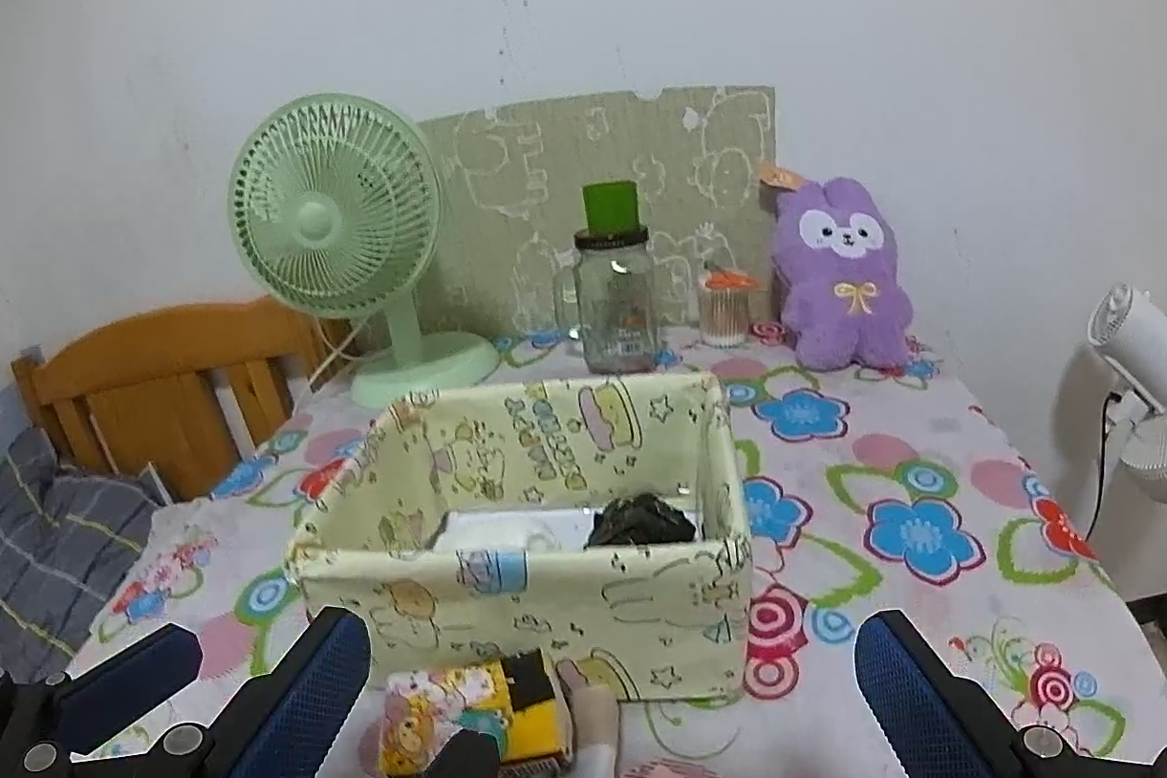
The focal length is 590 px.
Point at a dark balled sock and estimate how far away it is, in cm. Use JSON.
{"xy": [642, 524], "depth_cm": 30.5}
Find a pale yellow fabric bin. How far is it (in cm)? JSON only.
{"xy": [521, 591], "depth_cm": 22.1}
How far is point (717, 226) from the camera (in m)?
0.639
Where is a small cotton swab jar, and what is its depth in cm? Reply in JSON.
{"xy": [723, 313], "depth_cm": 60.6}
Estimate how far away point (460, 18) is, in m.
0.528
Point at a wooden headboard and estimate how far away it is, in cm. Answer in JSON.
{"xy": [167, 366], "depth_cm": 76.0}
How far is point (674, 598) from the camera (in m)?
0.218
